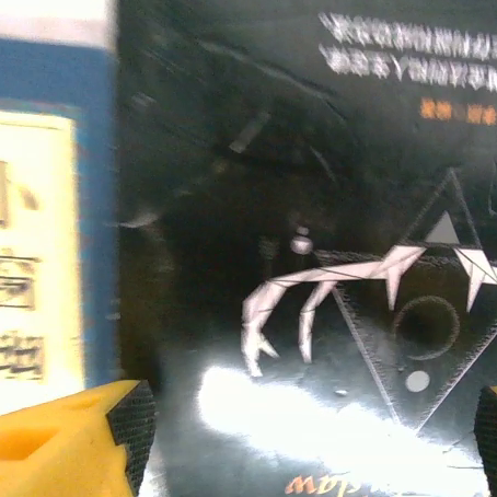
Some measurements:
To make the pale label seen at 24,201 bump the black book seen at 407,201 by a sideways shove, should the shove go rightward or leftward, as the camera sees it?
Answer: rightward
From the camera's view, to catch the black book seen at 407,201 before it topples sideways into the pale label seen at 24,201, put the support on its right or left side?
Answer: left
